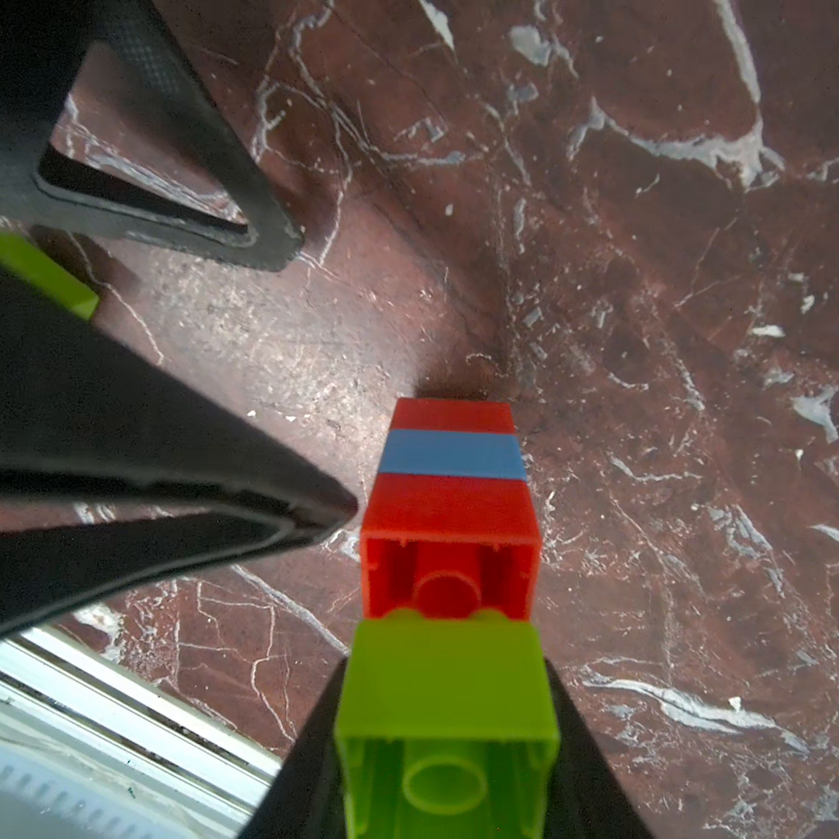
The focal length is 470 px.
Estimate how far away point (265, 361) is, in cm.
17.6
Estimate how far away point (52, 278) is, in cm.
15.6
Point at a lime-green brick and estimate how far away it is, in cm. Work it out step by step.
Pixel: (445, 714)
Edge pixels: (335, 724), (556, 724)
Span in pixels = 556 − 335 = 221 px
Physical span ≈ 3.2 cm
Distance = focal length × physical span / span in pixels = 470 × 3.2 / 221 = 6.8 cm
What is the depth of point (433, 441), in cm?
11.0
